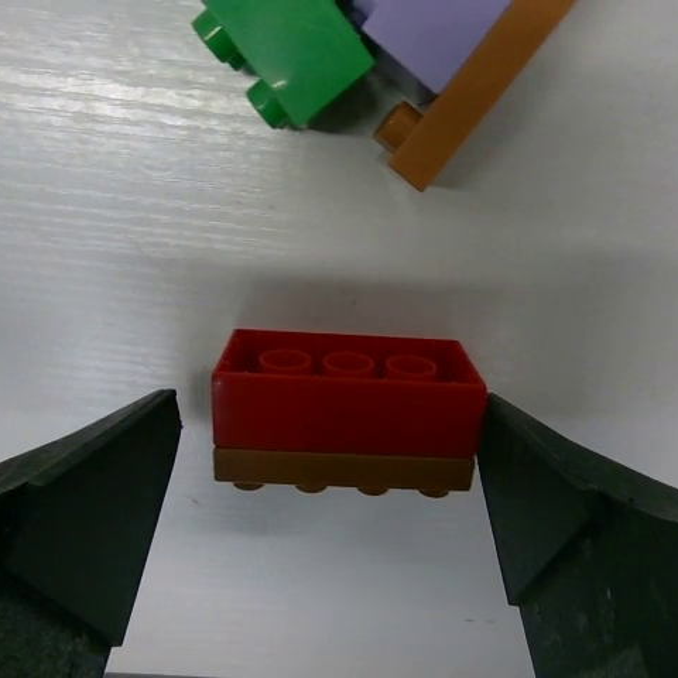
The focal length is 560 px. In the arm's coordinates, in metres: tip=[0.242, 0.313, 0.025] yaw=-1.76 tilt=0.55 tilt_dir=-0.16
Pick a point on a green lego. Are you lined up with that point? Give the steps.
Green lego: at (300, 45)
Spot straight below the gripper: (324, 406)
Offset right in the image ≈ -0.002 m
Offset up in the image ≈ 0.084 m
Image right, in the arm's axes = (cos(yaw), sin(yaw)) = (cos(-1.76), sin(-1.76)) = (-0.188, -0.982)
Image up, in the arm's axes = (-sin(yaw), cos(yaw)) = (0.982, -0.188)
Move = offset right × image right + offset up × image up = -0.002 × (-0.188, -0.982) + 0.084 × (0.982, -0.188) = (0.083, -0.014) m
New position = tip + move = (0.242, 0.313) + (0.083, -0.014) = (0.325, 0.299) m
Length of the move = √(0.083² + (-0.014)²) = 0.084 m
Lined up (within 0.02 m)? 0.084 ≥ 0.02, so no
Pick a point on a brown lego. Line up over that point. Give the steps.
Brown lego: at (312, 472)
Spot straight below the gripper: (324, 406)
Offset right in the image ≈ -0.001 m
Offset up in the image ≈ -0.008 m
Image right, in the arm's axes = (cos(yaw), sin(yaw)) = (cos(-1.76), sin(-1.76)) = (-0.188, -0.982)
Image up, in the arm's axes = (-sin(yaw), cos(yaw)) = (0.982, -0.188)
Move = offset right × image right + offset up × image up = -0.001 × (-0.188, -0.982) + (-0.008) × (0.982, -0.188) = (-0.008, 0.002) m
New position = tip + move = (0.242, 0.313) + (-0.008, 0.002) = (0.234, 0.315) m
Length of the move = √((-0.008)² + 0.002²) = 0.008 m
Already lined up (within 0.02 m)? 0.008 < 0.02, so yes
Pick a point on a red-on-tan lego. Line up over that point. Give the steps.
Red-on-tan lego: at (376, 415)
Spot straight below the gripper: (324, 406)
Offset right in the image ≈ 0.014 m
Offset up in the image ≈ 0.007 m
Image right, in the arm's axes = (cos(yaw), sin(yaw)) = (cos(-1.76), sin(-1.76)) = (-0.188, -0.982)
Image up, in the arm's axes = (-sin(yaw), cos(yaw)) = (0.982, -0.188)
Move = offset right × image right + offset up × image up = 0.014 × (-0.188, -0.982) + 0.007 × (0.982, -0.188) = (0.004, -0.015) m
New position = tip + move = (0.242, 0.313) + (0.004, -0.015) = (0.246, 0.298) m
Length of the move = √(0.004² + (-0.015)²) = 0.016 m
Already lined up (within 0.02 m)? 0.016 < 0.02, so yes
